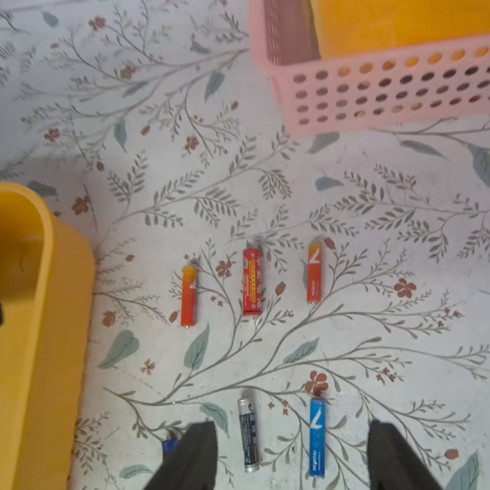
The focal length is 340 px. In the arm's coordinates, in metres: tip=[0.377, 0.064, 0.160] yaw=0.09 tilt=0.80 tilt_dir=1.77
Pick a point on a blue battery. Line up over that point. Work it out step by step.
Blue battery: at (317, 410)
Spot straight below the gripper: (315, 404)
Offset right in the picture ≈ 0.001 m
Offset up in the picture ≈ -0.003 m
Picture right, in the arm's axes = (cos(yaw), sin(yaw)) = (cos(0.09), sin(0.09)) = (0.996, 0.090)
Picture up, in the arm's axes = (-sin(yaw), cos(yaw)) = (-0.090, 0.996)
Move = offset right × picture right + offset up × picture up = 0.001 × (0.996, 0.090) + (-0.003) × (-0.090, 0.996) = (0.001, -0.003) m
New position = tip + move = (0.377, 0.064) + (0.001, -0.003) = (0.378, 0.061) m
Length of the move = √(0.001² + (-0.003)²) = 0.003 m
Lined up to begin with (within 0.02 m)? 0.003 < 0.02, so yes
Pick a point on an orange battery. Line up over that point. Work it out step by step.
Orange battery: at (313, 246)
Spot straight below the gripper: (315, 404)
Offset right in the picture ≈ -0.001 m
Offset up in the picture ≈ 0.104 m
Picture right, in the arm's axes = (cos(yaw), sin(yaw)) = (cos(0.09), sin(0.09)) = (0.996, 0.090)
Picture up, in the arm's axes = (-sin(yaw), cos(yaw)) = (-0.090, 0.996)
Move = offset right × picture right + offset up × picture up = -0.001 × (0.996, 0.090) + 0.104 × (-0.090, 0.996) = (-0.010, 0.103) m
New position = tip + move = (0.377, 0.064) + (-0.010, 0.103) = (0.367, 0.167) m
Length of the move = √((-0.010)² + 0.103²) = 0.103 m
Lined up to begin with (within 0.02 m)? 0.103 ≥ 0.02, so no
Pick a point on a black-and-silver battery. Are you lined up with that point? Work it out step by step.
Black-and-silver battery: at (245, 405)
Spot straight below the gripper: (315, 404)
Offset right in the picture ≈ -0.048 m
Offset up in the picture ≈ -0.002 m
Picture right, in the arm's axes = (cos(yaw), sin(yaw)) = (cos(0.09), sin(0.09)) = (0.996, 0.090)
Picture up, in the arm's axes = (-sin(yaw), cos(yaw)) = (-0.090, 0.996)
Move = offset right × picture right + offset up × picture up = -0.048 × (0.996, 0.090) + (-0.002) × (-0.090, 0.996) = (-0.048, -0.006) m
New position = tip + move = (0.377, 0.064) + (-0.048, -0.006) = (0.329, 0.058) m
Length of the move = √((-0.048)² + (-0.006)²) = 0.048 m
Lined up (within 0.02 m)? 0.048 ≥ 0.02, so no
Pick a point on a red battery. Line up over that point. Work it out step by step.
Red battery: at (252, 254)
Spot straight below the gripper: (315, 404)
Offset right in the picture ≈ -0.046 m
Offset up in the picture ≈ 0.098 m
Picture right, in the arm's axes = (cos(yaw), sin(yaw)) = (cos(0.09), sin(0.09)) = (0.996, 0.090)
Picture up, in the arm's axes = (-sin(yaw), cos(yaw)) = (-0.090, 0.996)
Move = offset right × picture right + offset up × picture up = -0.046 × (0.996, 0.090) + 0.098 × (-0.090, 0.996) = (-0.055, 0.093) m
New position = tip + move = (0.377, 0.064) + (-0.055, 0.093) = (0.322, 0.157) m
Length of the move = √((-0.055)² + 0.093²) = 0.108 m
Lined up to begin with (within 0.02 m)? 0.108 ≥ 0.02, so no
